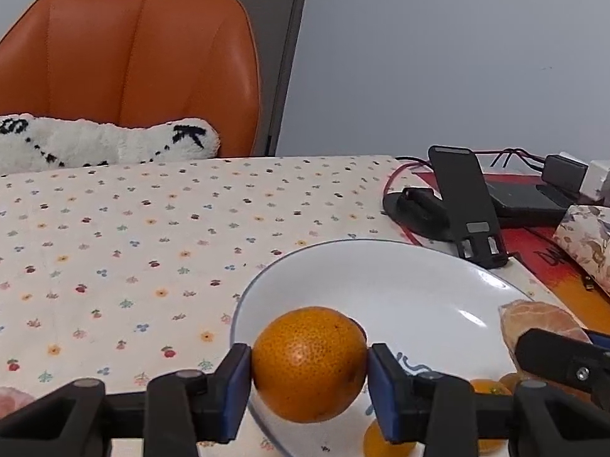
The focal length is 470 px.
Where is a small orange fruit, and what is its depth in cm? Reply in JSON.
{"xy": [309, 357], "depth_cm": 14.2}
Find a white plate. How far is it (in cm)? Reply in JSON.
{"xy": [428, 304], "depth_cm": 30.6}
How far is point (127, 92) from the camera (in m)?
0.704
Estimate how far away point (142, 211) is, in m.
0.367
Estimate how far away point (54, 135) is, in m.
0.597
